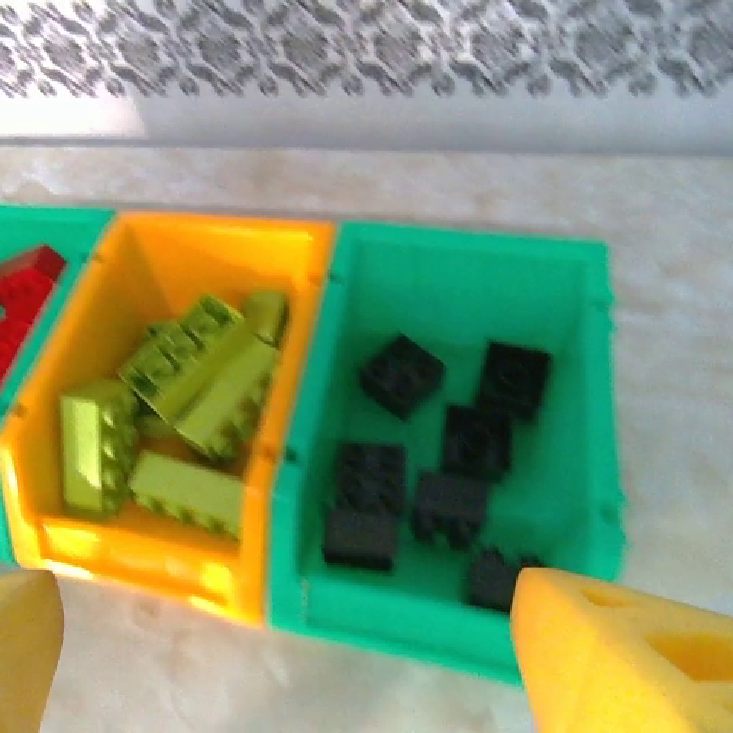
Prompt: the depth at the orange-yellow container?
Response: I'd estimate 0.334 m.

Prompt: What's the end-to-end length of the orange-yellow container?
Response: 0.180 m or so.

